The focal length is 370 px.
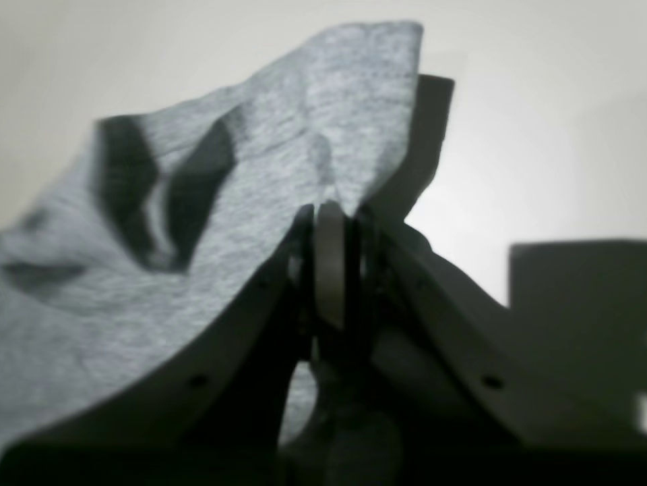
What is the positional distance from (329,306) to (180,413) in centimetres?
4.8

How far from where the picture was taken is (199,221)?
14.9 centimetres

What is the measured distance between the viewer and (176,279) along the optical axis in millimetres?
150

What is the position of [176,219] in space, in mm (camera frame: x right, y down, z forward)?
(-58, -9, 149)

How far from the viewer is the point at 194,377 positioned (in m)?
0.06

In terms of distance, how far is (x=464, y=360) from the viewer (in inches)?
2.42

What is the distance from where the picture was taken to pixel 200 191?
14.9 cm

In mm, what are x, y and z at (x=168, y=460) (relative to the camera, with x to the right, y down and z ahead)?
(-16, 23, 39)

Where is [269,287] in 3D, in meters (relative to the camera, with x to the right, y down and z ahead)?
(-0.012, 0.010, 0.083)

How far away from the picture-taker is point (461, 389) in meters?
0.06

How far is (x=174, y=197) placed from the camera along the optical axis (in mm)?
148

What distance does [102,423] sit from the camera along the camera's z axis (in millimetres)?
50

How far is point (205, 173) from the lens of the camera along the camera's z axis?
0.15 m
